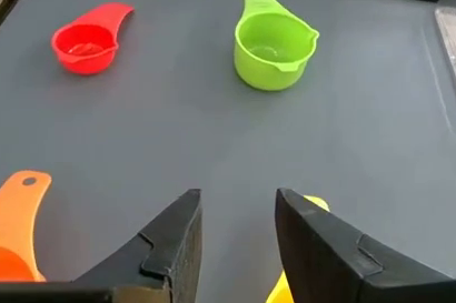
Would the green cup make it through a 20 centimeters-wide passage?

Yes

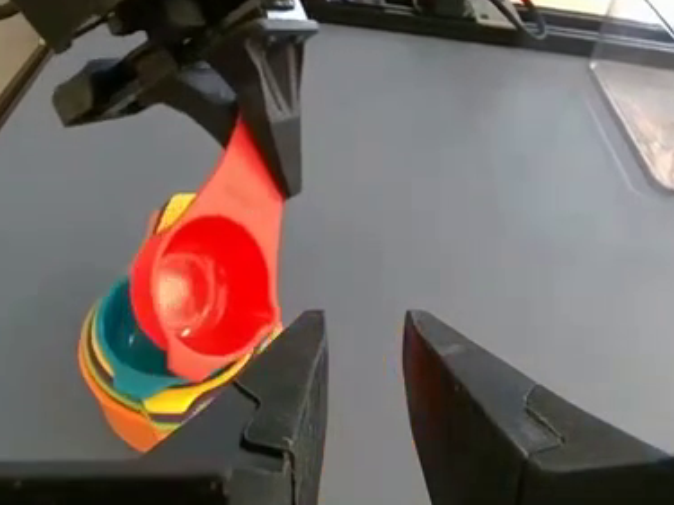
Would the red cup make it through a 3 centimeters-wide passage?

No

